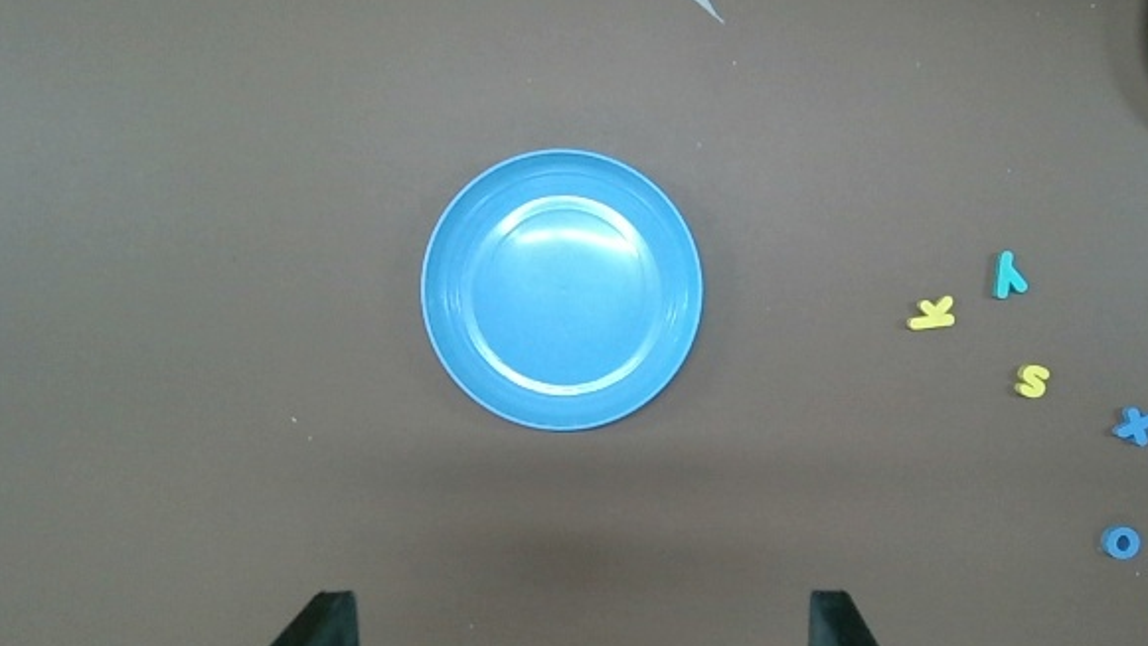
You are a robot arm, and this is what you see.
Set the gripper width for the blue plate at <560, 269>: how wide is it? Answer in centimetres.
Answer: I'd estimate 19.7 cm.
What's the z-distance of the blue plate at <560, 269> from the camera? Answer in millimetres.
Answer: Around 557 mm.
